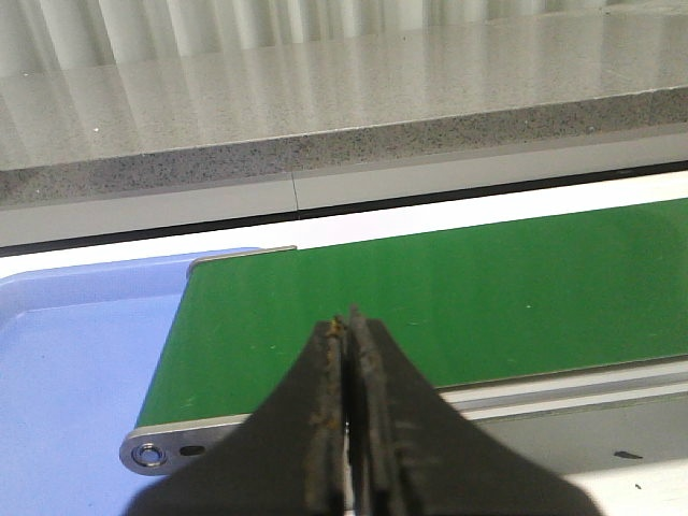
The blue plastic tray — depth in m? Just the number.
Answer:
0.411
